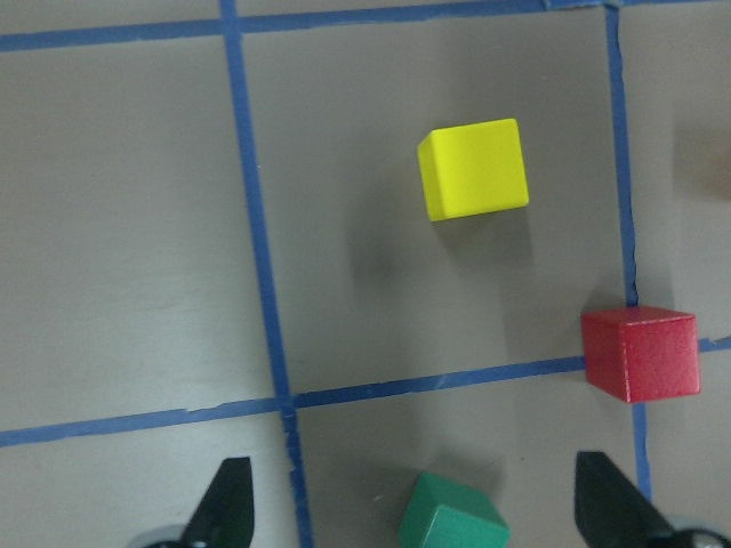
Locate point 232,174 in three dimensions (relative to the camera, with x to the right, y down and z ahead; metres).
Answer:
(-0.085, -0.064, 0.332)

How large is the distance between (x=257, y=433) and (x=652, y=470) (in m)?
0.277

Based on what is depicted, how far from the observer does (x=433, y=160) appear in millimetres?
300

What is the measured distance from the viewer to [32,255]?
12.79 inches

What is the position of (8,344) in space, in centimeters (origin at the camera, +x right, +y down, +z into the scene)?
(-22.3, 4.2, 32.8)

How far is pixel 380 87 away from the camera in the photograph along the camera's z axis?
1.103 feet

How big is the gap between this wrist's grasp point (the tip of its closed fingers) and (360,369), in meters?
0.189

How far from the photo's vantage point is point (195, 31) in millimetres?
323

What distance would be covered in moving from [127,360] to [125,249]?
7.0 cm

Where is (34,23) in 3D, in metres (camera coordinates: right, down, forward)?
(-0.199, -0.151, 0.314)

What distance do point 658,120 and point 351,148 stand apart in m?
0.208

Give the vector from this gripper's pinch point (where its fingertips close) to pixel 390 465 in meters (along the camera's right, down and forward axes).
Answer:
(0.002, 0.070, 0.195)

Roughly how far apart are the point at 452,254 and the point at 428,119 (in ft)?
0.290

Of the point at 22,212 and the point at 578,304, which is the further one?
the point at 578,304

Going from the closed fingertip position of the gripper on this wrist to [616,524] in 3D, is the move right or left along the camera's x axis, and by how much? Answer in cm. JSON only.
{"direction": "right", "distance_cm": 4.4}

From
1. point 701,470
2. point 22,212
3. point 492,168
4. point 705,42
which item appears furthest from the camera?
point 701,470

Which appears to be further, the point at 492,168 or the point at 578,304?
the point at 578,304

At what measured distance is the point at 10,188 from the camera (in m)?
0.321

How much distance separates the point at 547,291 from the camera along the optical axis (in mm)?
357

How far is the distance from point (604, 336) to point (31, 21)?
398 mm

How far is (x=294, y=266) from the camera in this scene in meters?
0.340

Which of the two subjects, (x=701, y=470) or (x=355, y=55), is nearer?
(x=355, y=55)

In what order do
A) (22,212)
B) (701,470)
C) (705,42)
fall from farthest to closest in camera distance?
1. (701,470)
2. (705,42)
3. (22,212)

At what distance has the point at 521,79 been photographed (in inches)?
13.54

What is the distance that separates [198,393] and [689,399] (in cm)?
33.8

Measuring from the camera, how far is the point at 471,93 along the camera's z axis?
0.342 m

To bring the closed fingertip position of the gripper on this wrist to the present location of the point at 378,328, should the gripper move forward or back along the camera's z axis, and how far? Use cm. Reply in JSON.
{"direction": "forward", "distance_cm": 18.7}
